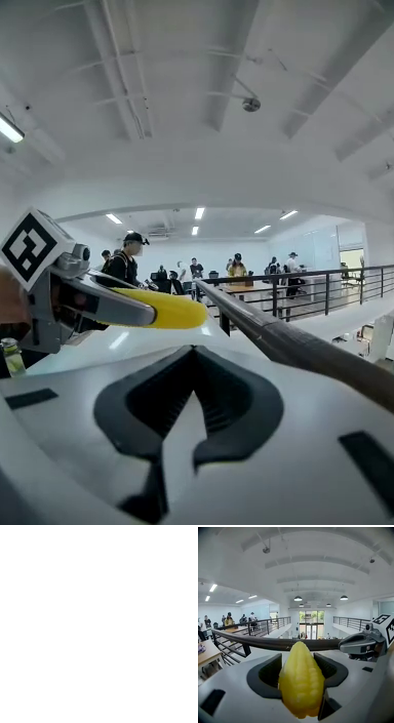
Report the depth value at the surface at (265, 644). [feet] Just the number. 1.3
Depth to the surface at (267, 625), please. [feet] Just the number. 10.6
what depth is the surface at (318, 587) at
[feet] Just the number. 13.5
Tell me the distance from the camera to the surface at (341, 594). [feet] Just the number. 14.6
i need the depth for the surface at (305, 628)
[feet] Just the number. 25.7
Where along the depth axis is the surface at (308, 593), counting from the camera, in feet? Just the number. 17.2
